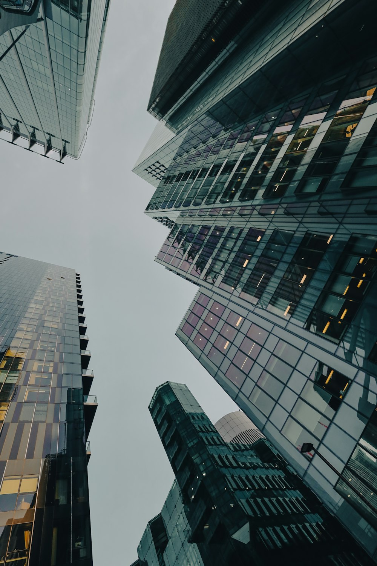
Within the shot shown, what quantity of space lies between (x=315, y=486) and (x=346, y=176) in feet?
59.3

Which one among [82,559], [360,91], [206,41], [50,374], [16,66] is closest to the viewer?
[82,559]

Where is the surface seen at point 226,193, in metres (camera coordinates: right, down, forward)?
(4.71, -11.13, 32.03)

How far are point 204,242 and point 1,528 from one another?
32.7 m

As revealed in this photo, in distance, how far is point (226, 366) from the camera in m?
24.5

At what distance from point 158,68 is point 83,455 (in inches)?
3539

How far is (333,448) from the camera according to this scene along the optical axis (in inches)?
531

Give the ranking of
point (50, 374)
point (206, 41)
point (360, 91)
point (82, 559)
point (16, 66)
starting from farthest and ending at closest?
point (206, 41) > point (16, 66) > point (50, 374) > point (360, 91) > point (82, 559)

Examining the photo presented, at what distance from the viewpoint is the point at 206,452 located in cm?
3916

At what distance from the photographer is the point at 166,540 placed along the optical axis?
44188 mm

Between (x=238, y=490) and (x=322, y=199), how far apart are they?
3625 centimetres

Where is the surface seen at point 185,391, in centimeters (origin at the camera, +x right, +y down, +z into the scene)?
(-73, 2470, 5872)

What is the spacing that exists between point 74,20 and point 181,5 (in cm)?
4598

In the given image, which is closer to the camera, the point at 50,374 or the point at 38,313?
the point at 50,374

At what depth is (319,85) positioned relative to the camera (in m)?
21.8

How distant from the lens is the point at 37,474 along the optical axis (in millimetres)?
17766

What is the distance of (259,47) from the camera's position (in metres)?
29.6

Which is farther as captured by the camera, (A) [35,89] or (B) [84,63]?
(A) [35,89]

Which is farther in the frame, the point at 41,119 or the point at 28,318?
the point at 41,119

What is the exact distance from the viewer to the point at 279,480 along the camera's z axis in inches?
1732

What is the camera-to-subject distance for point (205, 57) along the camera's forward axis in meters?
48.6

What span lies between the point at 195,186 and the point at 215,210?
1027 cm

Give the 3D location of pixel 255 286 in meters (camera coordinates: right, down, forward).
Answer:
(6.27, 0.37, 24.27)
